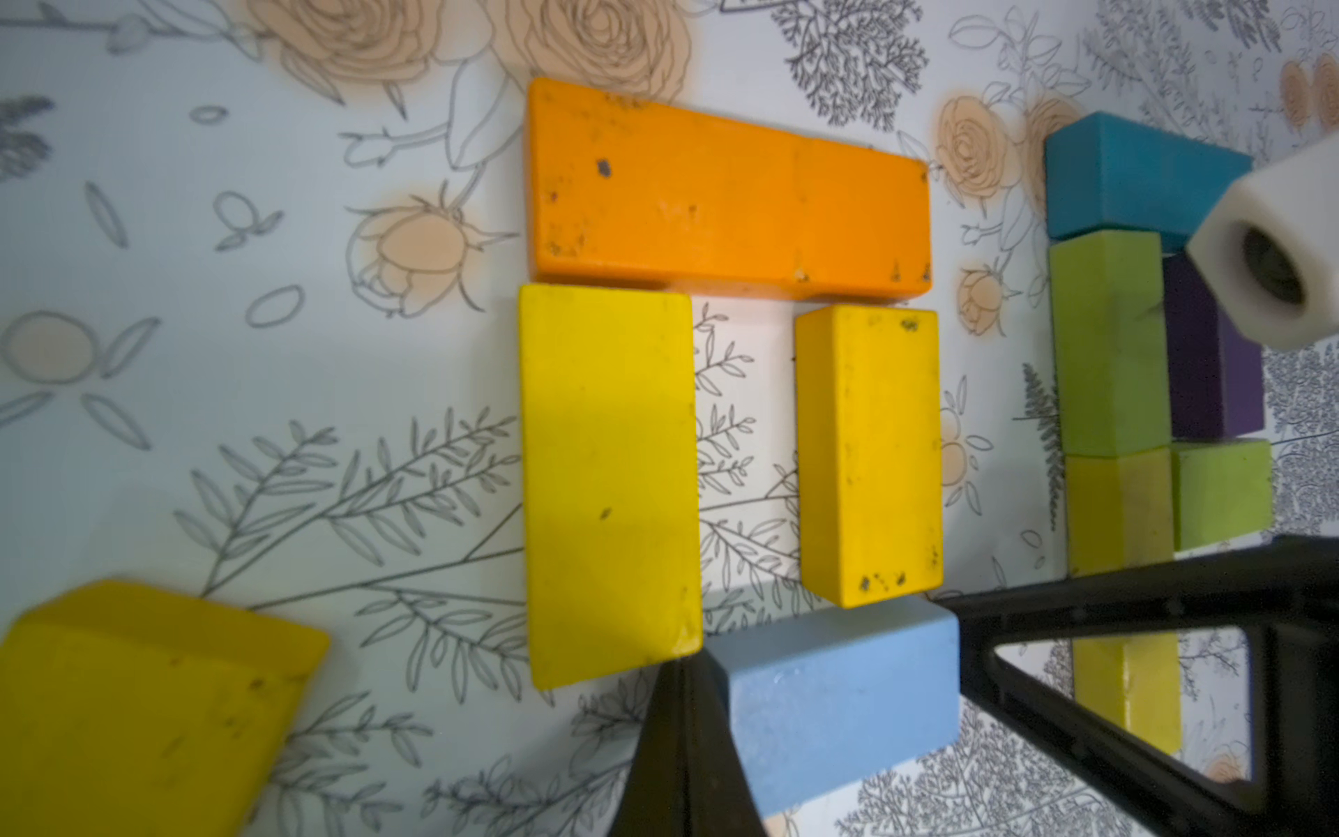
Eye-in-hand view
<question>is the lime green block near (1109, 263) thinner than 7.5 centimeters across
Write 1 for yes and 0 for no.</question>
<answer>1</answer>
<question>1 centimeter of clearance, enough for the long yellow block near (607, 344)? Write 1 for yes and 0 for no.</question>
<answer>0</answer>
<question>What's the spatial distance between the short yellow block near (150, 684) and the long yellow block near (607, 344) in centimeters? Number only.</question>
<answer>7.1</answer>
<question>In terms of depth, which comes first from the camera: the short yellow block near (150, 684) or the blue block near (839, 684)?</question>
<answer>short yellow block</answer>
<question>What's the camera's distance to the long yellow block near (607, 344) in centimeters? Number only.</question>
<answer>7.9</answer>
